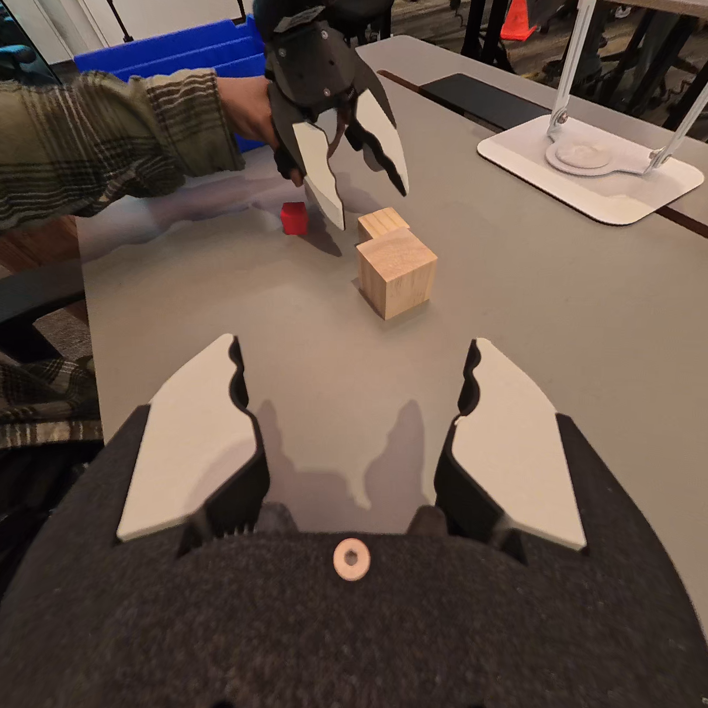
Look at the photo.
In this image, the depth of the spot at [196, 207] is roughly 15.6in.
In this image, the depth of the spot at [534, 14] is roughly 77.8in.
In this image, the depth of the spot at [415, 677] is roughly 1.5in.
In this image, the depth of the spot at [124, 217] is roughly 15.6in.
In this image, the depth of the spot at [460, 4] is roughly 125.7in.
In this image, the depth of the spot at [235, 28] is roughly 19.5in.
